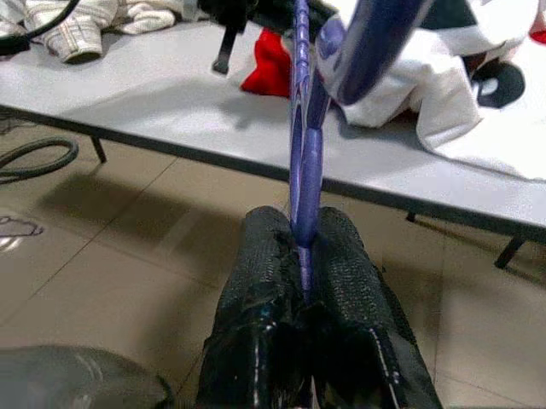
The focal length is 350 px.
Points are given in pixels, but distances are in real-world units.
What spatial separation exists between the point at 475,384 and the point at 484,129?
0.780m

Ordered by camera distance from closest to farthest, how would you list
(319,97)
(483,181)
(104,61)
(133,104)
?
(319,97), (483,181), (133,104), (104,61)

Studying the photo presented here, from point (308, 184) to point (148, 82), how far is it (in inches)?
15.62

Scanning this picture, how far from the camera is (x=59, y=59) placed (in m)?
0.475

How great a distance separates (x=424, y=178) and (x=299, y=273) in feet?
0.754

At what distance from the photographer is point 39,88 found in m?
0.403

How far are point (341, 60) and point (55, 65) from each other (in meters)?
0.522

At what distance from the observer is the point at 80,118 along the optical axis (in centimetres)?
34.8

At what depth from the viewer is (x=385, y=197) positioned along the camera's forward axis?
0.858ft

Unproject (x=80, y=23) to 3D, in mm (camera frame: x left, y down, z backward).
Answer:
(264, -244, -472)

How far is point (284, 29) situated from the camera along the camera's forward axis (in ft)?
0.993

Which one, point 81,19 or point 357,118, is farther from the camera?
point 81,19

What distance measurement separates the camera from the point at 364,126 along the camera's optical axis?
0.324 m

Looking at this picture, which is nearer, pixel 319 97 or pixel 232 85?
pixel 319 97

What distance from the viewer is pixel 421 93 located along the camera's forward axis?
0.278 meters

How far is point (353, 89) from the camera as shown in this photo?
60 mm

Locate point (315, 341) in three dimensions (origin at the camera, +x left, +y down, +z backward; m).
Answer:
(-0.008, 0.025, -0.062)

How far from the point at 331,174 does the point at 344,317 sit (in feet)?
0.728

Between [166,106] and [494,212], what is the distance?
314 millimetres

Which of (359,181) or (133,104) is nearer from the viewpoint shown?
(359,181)

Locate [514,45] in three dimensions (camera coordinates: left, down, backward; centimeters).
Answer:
(-21.8, -14.1, -31.3)

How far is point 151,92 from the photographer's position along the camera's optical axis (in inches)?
15.47

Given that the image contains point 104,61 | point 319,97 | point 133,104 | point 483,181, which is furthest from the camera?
point 104,61
